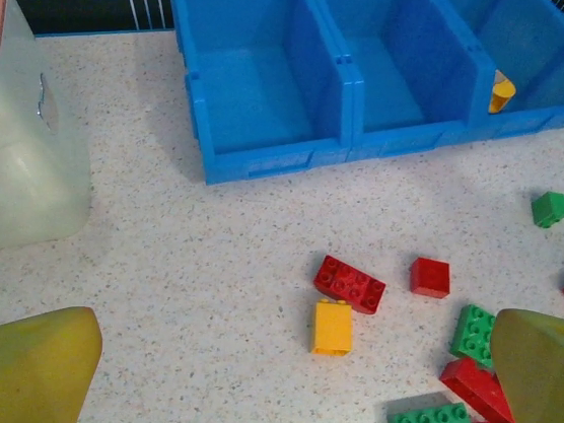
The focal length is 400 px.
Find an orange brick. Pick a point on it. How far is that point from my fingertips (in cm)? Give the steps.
Where the fingertips would meet: at (293, 330), depth ≈ 9.3 cm
Orange brick: at (331, 328), depth ≈ 34.0 cm
Forward = object depth - fingertip depth = 34.0 - 9.3 = 24.7 cm
Right of the fingertips ≈ 3.6 cm
Down from the fingertips ≈ 8.9 cm
Total distance = √(forward² + right² + down²) = √(24.7² + 3.6² + 8.9²) = 26.5 cm
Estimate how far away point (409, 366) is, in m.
0.36
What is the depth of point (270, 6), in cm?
50.8
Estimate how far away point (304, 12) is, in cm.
44.6
